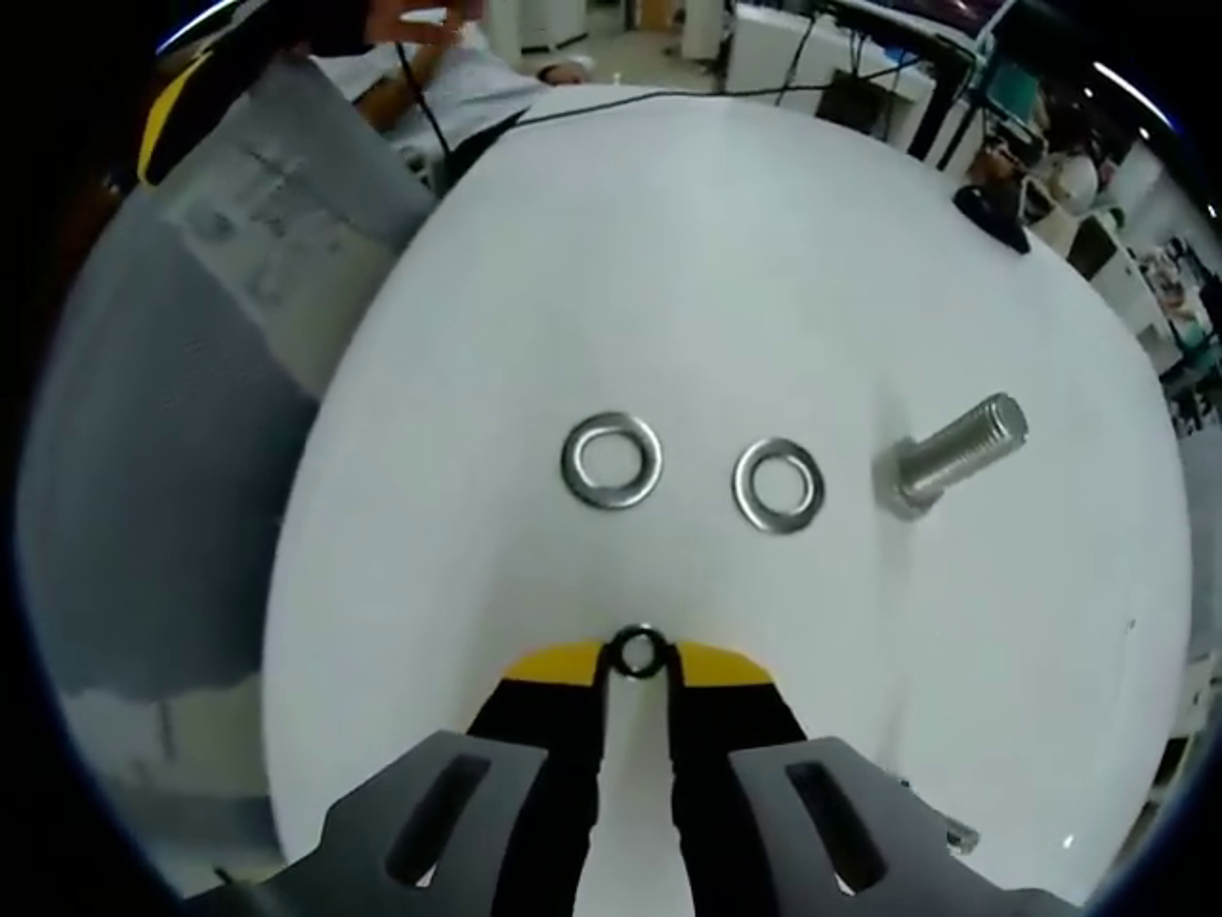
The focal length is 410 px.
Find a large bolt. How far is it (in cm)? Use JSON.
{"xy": [927, 457], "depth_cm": 11.1}
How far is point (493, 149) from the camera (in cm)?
22.4
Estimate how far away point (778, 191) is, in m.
0.20
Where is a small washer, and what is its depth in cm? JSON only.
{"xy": [604, 425], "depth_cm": 14.5}
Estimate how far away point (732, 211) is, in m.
0.19
